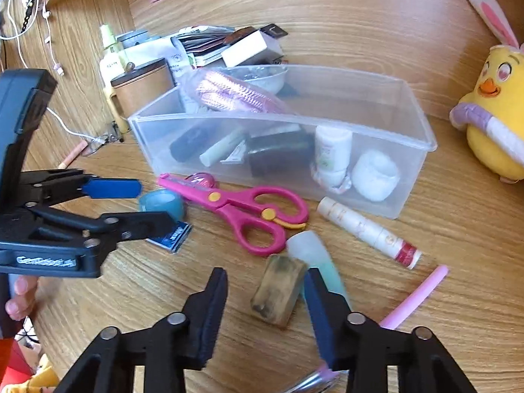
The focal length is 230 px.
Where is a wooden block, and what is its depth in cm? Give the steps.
Pixel: (273, 301)
Endpoints: (265, 321), (290, 257)
Size in pixels = √((290 − 265)² + (321 − 257)²) = 69 px
Physical size ≈ 3.9 cm
Depth = focal length × physical size ÷ size in pixels = 230 × 3.9 ÷ 69 = 13.0 cm
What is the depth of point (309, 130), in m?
0.138
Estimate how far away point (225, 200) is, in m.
0.178
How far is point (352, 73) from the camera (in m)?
0.216
